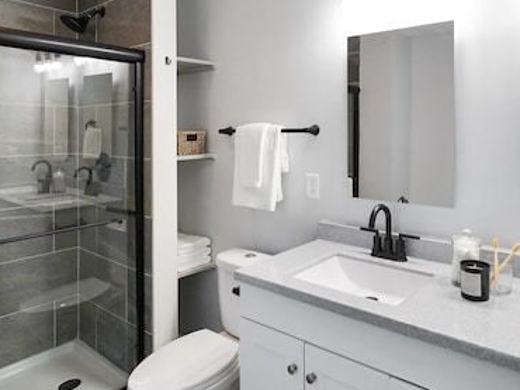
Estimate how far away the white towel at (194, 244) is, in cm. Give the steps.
Opposite edges: (177, 242), (211, 242)
True span ≈ 18.8 cm
Apparent span = 211 - 177 = 34 px
Focal length ≈ 400 px
Depth = focal length × true span / apparent span = 400 × 18.8 / 34 = 221.2 cm
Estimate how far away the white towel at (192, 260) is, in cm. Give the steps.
Opposite edges: (177, 264), (212, 257)
True span ≈ 19.1 cm
Apparent span = √((212 - 177)² + (264 - 257)²) = 36 px
Depth = focal length × true span / apparent span = 400 × 19.1 / 36 = 212.2 cm
